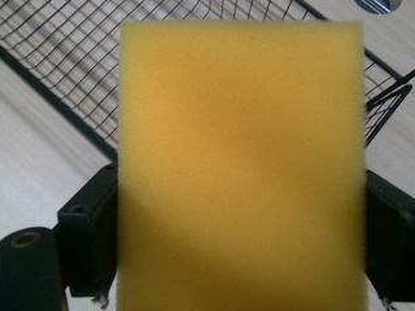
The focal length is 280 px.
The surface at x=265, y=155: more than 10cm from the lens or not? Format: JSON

{"answer": false}

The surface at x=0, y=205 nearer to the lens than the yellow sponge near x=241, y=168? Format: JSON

{"answer": false}

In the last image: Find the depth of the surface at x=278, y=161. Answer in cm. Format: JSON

{"answer_cm": 7.5}

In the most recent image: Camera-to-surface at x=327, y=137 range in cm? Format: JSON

{"answer_cm": 7.6}

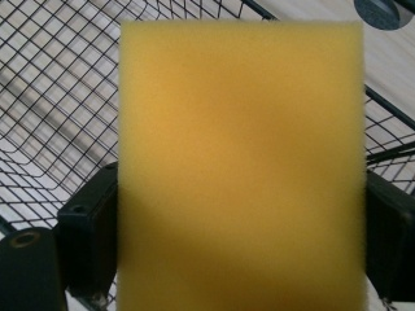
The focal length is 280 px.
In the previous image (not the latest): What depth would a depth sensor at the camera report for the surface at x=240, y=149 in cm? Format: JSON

{"answer_cm": 7.5}

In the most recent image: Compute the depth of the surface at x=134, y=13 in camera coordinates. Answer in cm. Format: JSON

{"answer_cm": 21.1}

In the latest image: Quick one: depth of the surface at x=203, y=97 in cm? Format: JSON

{"answer_cm": 7.4}

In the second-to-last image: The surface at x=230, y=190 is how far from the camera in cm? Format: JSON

{"answer_cm": 7.5}

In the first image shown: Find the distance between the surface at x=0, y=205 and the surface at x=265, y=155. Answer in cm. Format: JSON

{"answer_cm": 23.3}

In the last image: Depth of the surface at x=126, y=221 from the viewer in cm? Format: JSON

{"answer_cm": 7.6}

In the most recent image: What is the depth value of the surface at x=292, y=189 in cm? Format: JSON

{"answer_cm": 7.5}

